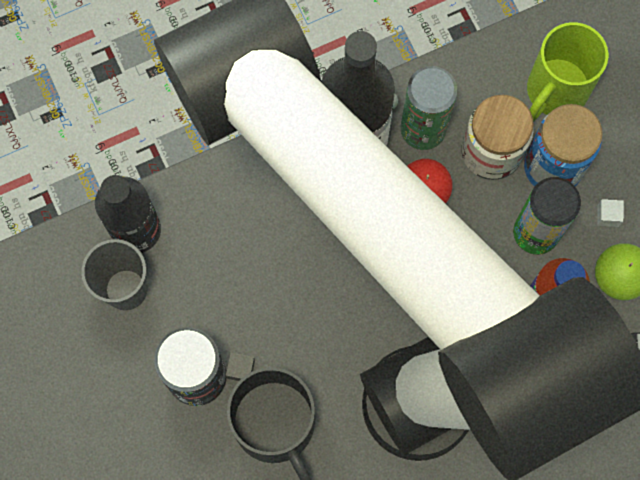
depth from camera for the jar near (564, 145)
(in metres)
1.43

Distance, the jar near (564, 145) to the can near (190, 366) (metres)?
0.45

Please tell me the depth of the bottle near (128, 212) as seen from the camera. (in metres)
1.40

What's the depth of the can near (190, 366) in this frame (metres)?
1.37

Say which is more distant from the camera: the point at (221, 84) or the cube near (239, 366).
cube near (239, 366)

